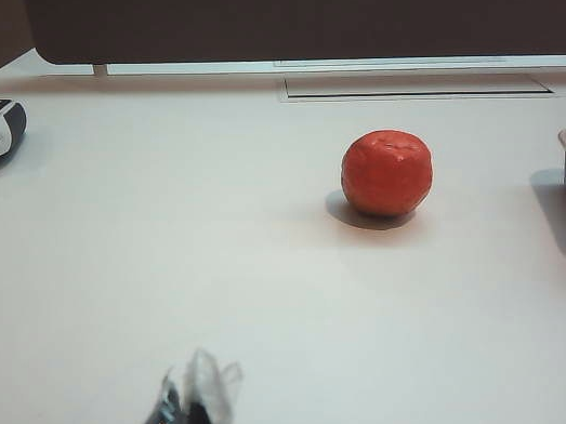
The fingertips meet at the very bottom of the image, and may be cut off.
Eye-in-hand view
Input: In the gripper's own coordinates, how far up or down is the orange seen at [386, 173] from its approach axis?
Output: down by 0.081 m
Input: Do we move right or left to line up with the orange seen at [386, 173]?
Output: right
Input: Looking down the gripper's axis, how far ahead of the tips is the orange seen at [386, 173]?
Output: roughly 0.292 m
